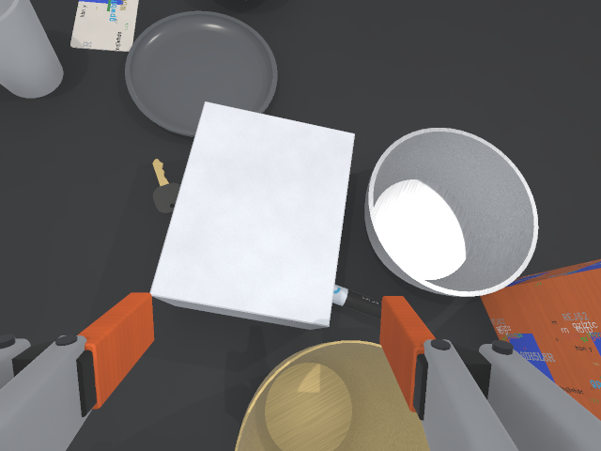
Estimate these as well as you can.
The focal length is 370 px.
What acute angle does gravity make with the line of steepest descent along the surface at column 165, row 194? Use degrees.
90 deg

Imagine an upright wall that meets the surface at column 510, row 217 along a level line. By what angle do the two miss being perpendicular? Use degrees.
75 deg

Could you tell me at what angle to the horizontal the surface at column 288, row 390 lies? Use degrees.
0 deg

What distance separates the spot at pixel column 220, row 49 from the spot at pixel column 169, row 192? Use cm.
15.3 centimeters

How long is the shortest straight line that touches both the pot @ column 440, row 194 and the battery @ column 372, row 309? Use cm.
2.3 centimeters

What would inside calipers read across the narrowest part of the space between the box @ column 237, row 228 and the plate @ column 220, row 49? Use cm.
1.2 centimeters

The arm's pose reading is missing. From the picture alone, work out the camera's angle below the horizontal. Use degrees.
72 deg

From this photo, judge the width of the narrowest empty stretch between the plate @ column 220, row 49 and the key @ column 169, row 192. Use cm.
2.6 centimeters

